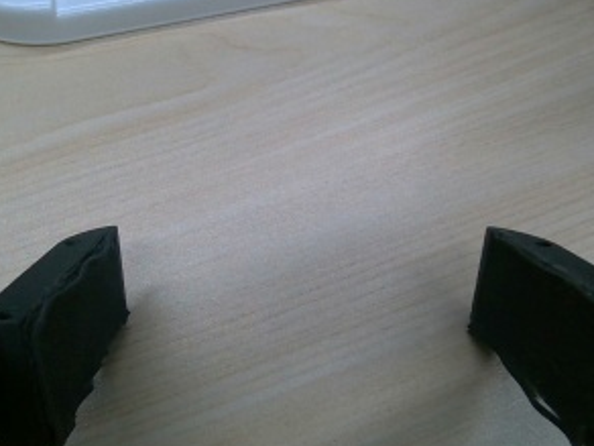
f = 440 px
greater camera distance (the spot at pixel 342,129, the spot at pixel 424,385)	the spot at pixel 342,129
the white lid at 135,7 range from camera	5.5in
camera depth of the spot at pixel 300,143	5.1in
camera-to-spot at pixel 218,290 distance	4.2in
